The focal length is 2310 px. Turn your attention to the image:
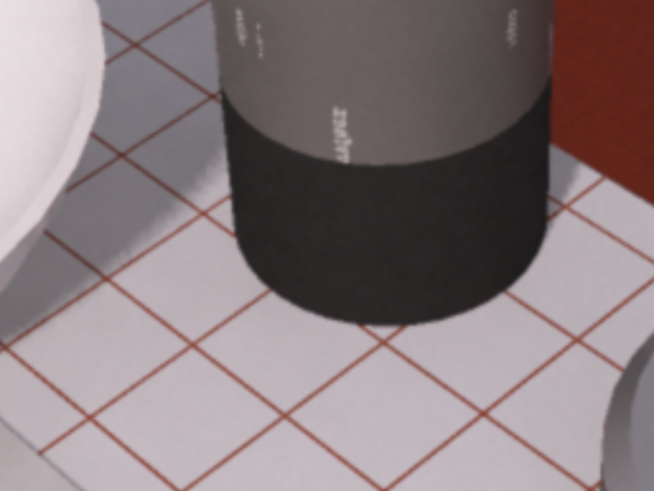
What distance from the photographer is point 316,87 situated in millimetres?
385

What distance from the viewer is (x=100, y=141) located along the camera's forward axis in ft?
1.515

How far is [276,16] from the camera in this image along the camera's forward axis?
378mm

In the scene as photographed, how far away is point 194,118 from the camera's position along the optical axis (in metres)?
0.466

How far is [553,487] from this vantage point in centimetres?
39.4

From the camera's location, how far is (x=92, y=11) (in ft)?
1.351
